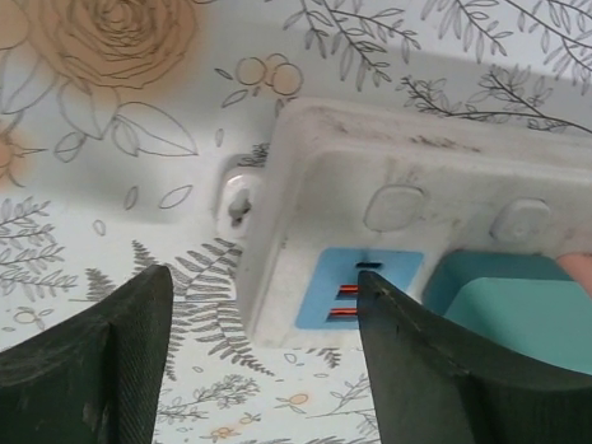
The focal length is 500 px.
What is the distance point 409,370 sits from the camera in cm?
9.5

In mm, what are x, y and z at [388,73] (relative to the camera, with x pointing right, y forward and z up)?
(27, 146, 43)

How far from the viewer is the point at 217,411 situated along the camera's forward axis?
23.2 cm

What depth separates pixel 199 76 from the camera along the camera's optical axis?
0.13 metres

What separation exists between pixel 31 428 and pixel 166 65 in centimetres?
9.7

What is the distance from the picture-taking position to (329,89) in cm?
14.5

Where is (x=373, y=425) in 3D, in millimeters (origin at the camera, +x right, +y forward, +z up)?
(41, 272, -109)

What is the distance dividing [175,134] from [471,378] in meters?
0.10

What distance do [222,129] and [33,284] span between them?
0.09 meters

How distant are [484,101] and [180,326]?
0.13 metres

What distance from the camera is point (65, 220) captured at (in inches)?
5.94

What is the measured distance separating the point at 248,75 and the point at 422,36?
0.164 ft

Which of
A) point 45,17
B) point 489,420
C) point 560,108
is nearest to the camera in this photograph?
point 489,420

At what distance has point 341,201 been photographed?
0.13m

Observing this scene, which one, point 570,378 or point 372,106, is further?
point 372,106

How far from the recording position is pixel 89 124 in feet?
0.44

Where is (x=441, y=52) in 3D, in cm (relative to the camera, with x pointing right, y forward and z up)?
(4.2, 14.7, 4.9)

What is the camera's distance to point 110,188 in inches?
5.82

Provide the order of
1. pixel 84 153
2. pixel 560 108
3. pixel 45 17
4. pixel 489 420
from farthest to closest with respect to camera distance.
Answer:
pixel 560 108, pixel 84 153, pixel 45 17, pixel 489 420

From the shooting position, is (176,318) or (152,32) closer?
(152,32)

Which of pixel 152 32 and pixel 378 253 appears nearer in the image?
pixel 152 32

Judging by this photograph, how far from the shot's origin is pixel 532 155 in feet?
0.48

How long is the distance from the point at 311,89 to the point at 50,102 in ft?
0.24
